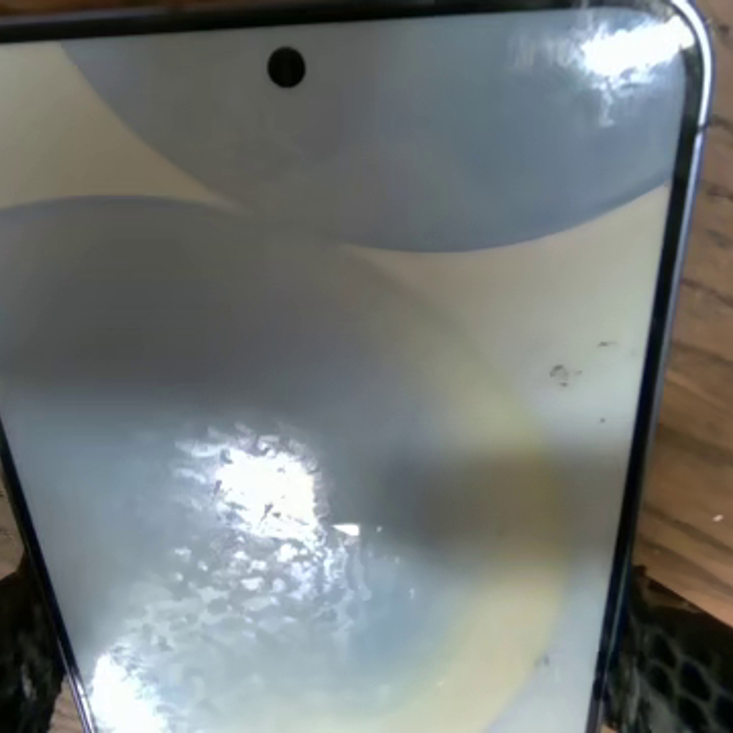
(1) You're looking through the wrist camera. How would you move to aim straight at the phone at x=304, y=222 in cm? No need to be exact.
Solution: left by 0 / up by 6
